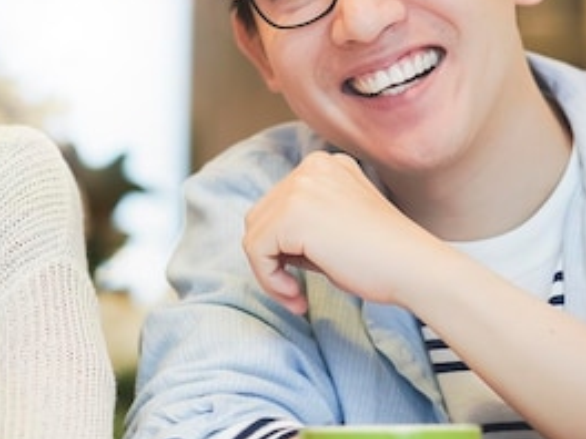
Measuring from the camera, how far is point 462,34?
1473 mm

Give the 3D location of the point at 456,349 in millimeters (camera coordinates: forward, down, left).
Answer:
(1301, 92, -116)

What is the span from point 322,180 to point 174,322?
0.67 ft

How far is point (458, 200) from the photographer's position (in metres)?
1.56

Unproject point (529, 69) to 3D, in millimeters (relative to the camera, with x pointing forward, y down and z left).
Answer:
(1617, -133, -210)

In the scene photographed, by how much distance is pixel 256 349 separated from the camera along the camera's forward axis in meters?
1.40

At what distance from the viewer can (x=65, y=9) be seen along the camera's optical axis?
4826mm

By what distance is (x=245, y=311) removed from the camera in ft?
4.80

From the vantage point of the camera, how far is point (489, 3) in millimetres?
1495

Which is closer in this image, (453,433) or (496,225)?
(453,433)

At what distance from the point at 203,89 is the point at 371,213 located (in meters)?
3.51

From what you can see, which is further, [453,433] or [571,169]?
[571,169]

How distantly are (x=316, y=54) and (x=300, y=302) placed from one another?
23cm

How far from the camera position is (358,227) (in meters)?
1.30

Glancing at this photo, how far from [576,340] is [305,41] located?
354 millimetres

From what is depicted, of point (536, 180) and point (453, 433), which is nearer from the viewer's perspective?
point (453, 433)

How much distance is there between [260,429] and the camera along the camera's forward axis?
132 centimetres

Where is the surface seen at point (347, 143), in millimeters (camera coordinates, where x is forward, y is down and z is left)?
(1514, -64, -45)

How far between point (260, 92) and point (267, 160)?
10.3 feet

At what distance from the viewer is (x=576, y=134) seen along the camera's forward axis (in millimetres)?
1564

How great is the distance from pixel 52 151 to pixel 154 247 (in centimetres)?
314

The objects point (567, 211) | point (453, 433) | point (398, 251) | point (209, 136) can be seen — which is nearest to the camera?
point (453, 433)

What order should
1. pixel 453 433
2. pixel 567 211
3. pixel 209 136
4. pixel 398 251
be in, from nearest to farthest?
pixel 453 433 < pixel 398 251 < pixel 567 211 < pixel 209 136
